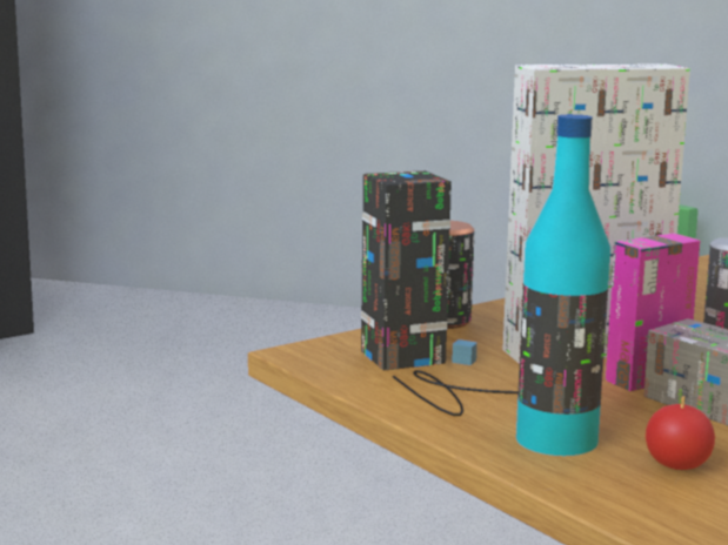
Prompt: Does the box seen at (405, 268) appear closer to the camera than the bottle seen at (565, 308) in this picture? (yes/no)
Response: no

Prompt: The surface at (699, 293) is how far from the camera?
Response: 5.2ft

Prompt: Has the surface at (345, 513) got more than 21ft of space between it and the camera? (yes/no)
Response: no

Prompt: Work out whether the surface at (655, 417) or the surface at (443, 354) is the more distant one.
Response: the surface at (443, 354)

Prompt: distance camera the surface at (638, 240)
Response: 4.0ft

